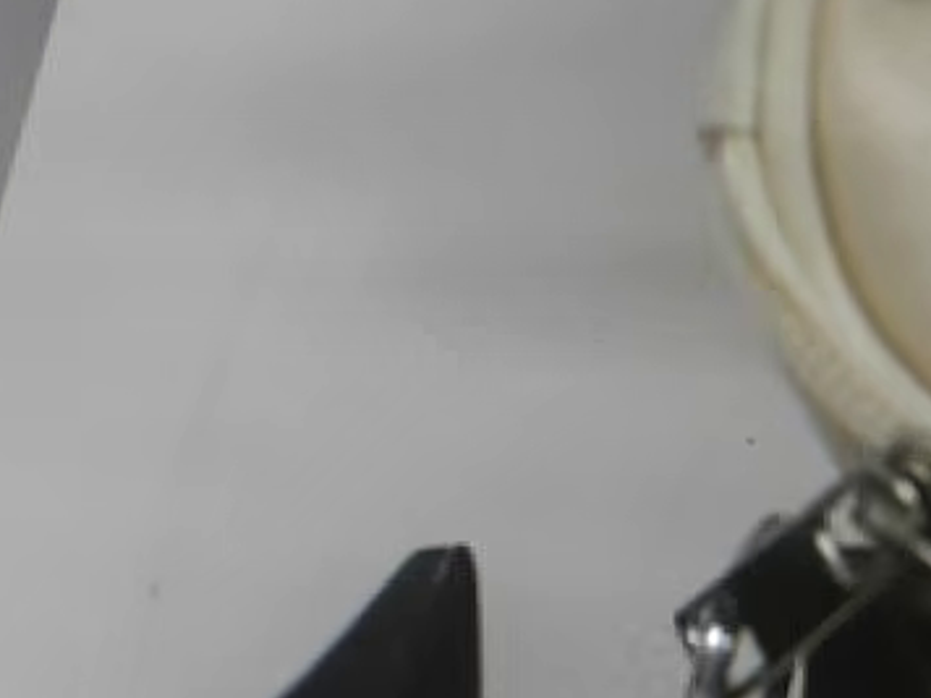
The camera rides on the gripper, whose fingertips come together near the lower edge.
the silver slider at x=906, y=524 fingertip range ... 4.8 cm
